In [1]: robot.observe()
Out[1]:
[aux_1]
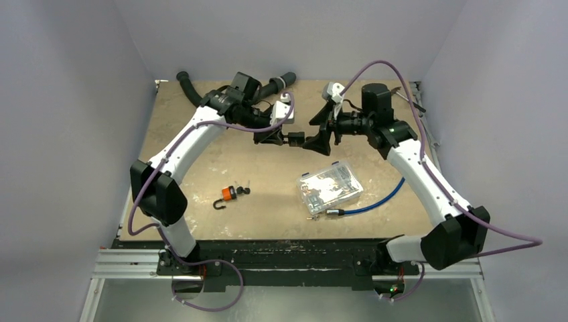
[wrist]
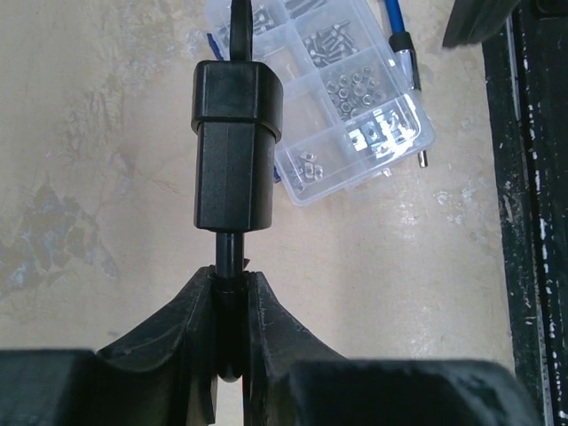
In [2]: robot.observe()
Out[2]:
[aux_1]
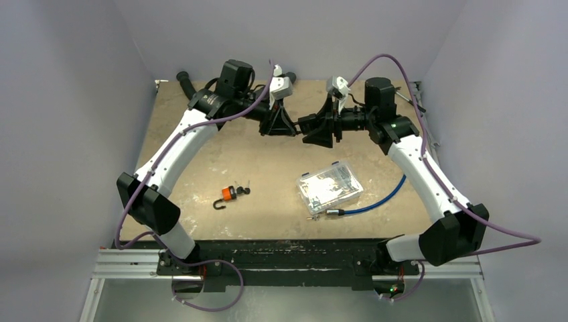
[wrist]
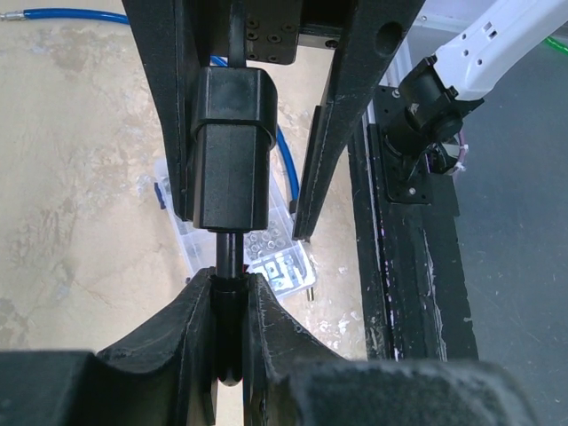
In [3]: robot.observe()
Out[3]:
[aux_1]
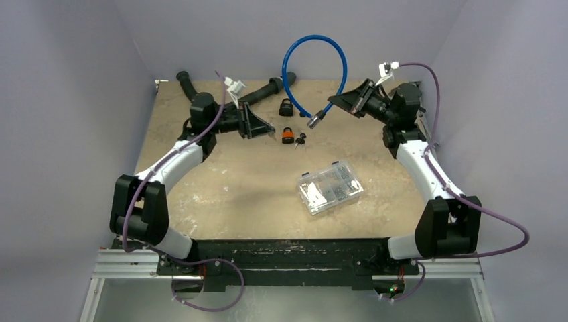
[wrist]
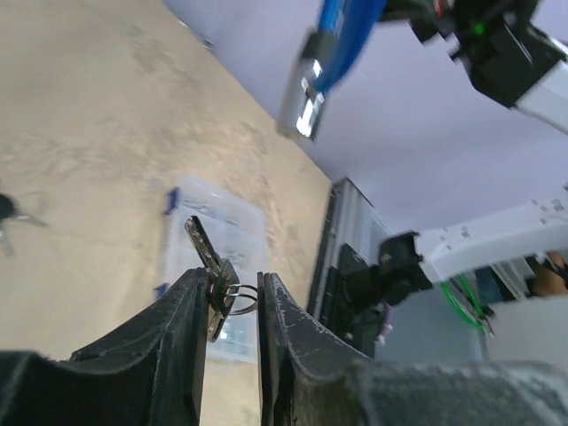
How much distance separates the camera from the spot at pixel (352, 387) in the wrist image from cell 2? 32 mm
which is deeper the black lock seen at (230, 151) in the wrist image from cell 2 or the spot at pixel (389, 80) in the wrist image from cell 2 the spot at pixel (389, 80) in the wrist image from cell 2
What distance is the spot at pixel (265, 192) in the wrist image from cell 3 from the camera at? 630 mm
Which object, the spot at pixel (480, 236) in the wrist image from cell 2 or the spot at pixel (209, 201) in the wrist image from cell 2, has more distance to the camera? the spot at pixel (480, 236) in the wrist image from cell 2
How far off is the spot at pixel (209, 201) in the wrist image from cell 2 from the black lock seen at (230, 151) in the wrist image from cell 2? 16 mm
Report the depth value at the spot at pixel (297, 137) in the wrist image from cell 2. 560 mm
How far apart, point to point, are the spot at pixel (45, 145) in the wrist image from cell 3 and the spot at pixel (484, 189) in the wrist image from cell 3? 790 mm
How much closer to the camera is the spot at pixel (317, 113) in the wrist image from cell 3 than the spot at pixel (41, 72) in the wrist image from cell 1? 147 mm
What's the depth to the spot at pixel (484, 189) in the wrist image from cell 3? 817 mm
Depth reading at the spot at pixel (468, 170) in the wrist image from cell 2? 611 mm
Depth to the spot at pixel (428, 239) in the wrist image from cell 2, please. 546 mm
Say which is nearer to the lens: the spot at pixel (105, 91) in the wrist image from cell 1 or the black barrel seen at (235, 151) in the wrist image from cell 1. the black barrel seen at (235, 151) in the wrist image from cell 1
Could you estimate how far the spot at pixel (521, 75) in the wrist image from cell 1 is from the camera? 390 mm
